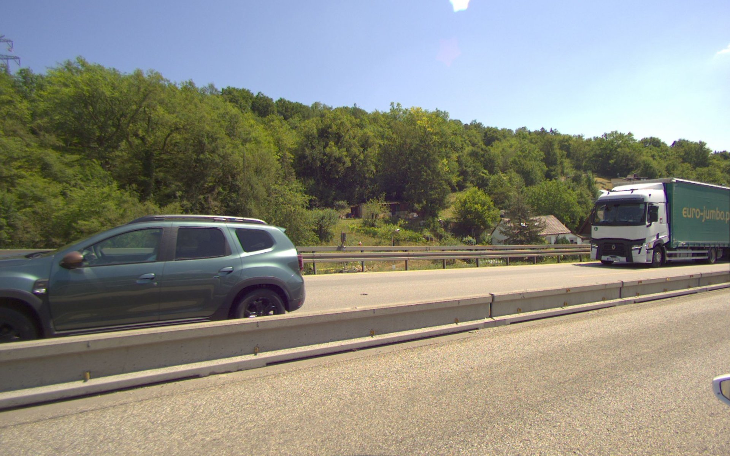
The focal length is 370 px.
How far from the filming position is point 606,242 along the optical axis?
18398mm

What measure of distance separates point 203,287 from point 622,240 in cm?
1934

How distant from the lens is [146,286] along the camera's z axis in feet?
14.5

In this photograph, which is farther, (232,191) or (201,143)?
(232,191)

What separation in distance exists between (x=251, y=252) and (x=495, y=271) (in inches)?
414

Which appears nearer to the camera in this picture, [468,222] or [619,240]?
[619,240]

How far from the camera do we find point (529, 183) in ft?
253

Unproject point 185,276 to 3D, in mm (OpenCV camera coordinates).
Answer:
(-2274, 552, 4673)

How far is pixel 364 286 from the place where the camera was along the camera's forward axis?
371 inches

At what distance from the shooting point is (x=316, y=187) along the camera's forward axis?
73361 millimetres

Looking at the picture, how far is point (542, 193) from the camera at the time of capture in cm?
7647

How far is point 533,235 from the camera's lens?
51.2 metres

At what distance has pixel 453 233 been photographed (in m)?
69.4

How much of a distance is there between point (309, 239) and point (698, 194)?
22429 mm

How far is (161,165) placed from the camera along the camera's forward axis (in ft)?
194

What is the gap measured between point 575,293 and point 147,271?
7361mm

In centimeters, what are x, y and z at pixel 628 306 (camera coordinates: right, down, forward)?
(516, 145, 742)

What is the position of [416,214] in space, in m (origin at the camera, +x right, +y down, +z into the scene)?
(9.50, -3.06, 73.46)

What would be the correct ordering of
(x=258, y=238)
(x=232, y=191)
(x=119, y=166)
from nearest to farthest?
(x=258, y=238) < (x=119, y=166) < (x=232, y=191)

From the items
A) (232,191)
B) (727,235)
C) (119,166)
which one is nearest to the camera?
(727,235)

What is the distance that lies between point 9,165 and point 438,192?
71.5 m

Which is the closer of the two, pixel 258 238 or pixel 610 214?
pixel 258 238

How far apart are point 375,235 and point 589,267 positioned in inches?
1948
